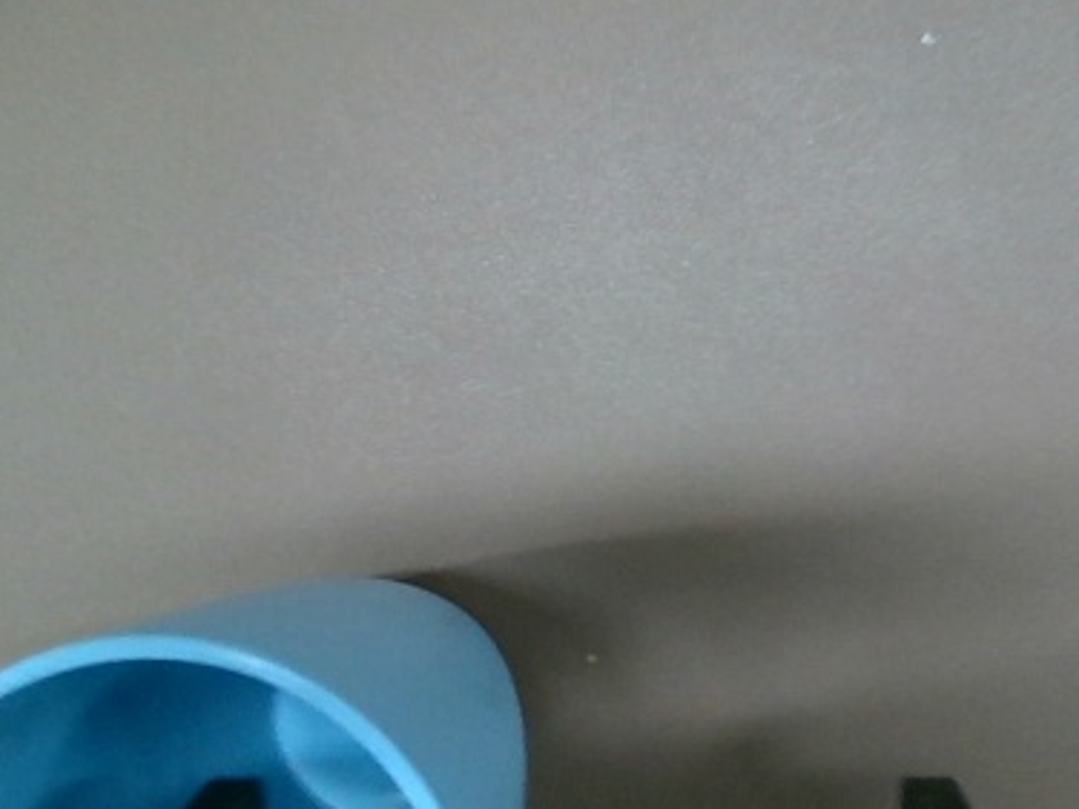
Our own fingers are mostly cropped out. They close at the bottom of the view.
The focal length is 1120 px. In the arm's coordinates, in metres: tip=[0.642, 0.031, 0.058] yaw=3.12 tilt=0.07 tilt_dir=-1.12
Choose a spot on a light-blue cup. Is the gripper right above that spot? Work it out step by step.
Light-blue cup: at (354, 695)
Where the gripper would land: (617, 672)
Error right in the image: about -0.028 m
Error up in the image: about 0.021 m, ignoring height (the point only appears below the landing spot because of the viewpoint)
Image right, in the arm's axes = (cos(yaw), sin(yaw)) = (cos(3.12), sin(3.12)) = (-1.000, 0.022)
Image up, in the arm's axes = (-sin(yaw), cos(yaw)) = (-0.022, -1.000)
Move = error right * image right + error up * image up = -0.028 * (-1.000, 0.022) + 0.021 * (-0.022, -1.000) = (0.028, -0.022) m
Target = tip + move = (0.642, 0.031) + (0.028, -0.022) = (0.670, 0.009) m
Distance to move = sqrt(0.028^2 + (-0.022)^2) = 0.036 m
Lined up (within 0.02 m)? 0.036 >= 0.02, so no
